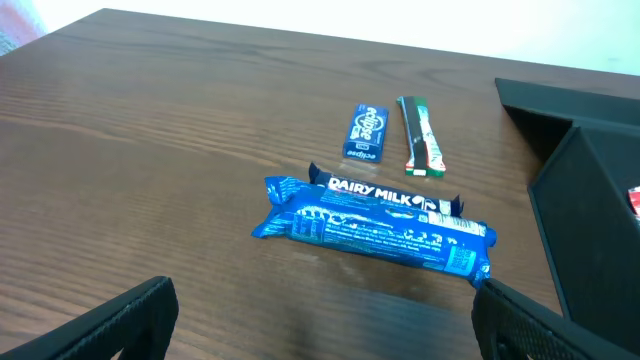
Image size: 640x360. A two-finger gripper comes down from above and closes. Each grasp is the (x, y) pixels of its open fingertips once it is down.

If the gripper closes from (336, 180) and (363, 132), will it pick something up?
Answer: No

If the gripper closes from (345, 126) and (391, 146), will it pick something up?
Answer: Yes

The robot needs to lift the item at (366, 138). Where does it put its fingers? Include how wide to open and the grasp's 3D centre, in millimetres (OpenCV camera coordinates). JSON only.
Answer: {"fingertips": [[340, 131], [392, 141]], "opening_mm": 59, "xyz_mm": [49, -50, 367]}

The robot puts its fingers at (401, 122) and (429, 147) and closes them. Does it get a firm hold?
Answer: No

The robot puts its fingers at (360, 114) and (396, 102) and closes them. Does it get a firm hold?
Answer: No

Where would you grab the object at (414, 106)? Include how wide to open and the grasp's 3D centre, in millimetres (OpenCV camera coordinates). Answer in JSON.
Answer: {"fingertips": [[392, 133], [436, 135]], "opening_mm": 51, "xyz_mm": [106, -54, 375]}

